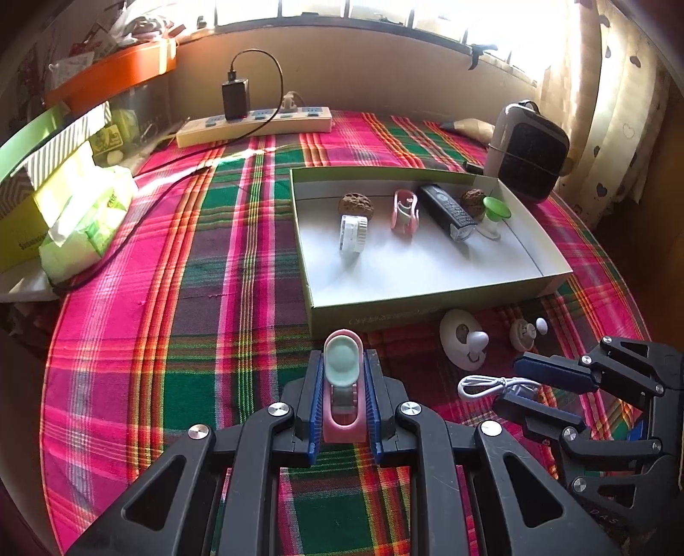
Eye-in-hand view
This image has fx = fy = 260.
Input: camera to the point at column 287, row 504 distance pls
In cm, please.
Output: Close to 10.1 cm.
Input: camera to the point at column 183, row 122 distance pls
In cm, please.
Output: Close to 41.9 cm.
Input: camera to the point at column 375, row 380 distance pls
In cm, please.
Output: Close to 9.4 cm.
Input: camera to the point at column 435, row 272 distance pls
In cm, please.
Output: Close to 20.0 cm.
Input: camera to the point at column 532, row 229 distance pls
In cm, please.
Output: Close to 21.9 cm.
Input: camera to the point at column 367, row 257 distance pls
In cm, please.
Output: Close to 20.2 cm.
